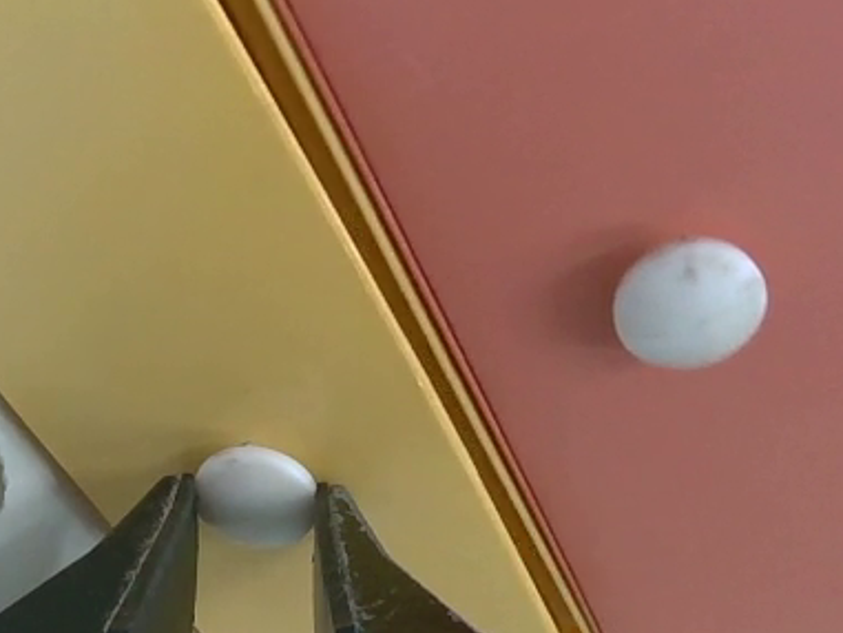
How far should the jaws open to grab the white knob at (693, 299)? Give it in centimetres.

About 2.1 cm

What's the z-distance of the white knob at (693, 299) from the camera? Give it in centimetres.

About 12.4 cm

